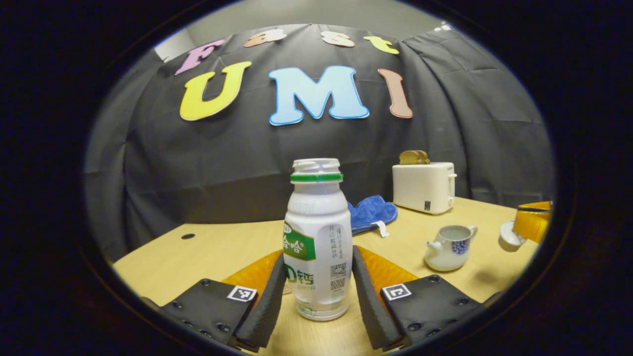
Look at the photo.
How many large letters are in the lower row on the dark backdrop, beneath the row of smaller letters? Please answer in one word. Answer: Three
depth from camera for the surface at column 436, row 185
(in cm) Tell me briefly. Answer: It's 38.8 centimeters away.
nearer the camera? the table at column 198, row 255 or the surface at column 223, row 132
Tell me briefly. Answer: Should be the table at column 198, row 255.
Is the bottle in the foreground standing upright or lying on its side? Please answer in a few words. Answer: Standing upright
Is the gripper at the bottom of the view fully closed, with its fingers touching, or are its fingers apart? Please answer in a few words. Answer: Open, with its fingers apart
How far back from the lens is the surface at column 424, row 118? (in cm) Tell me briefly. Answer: Depth: 64.5 centimeters.
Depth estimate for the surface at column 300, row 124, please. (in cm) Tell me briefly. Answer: Around 53.1 centimeters.
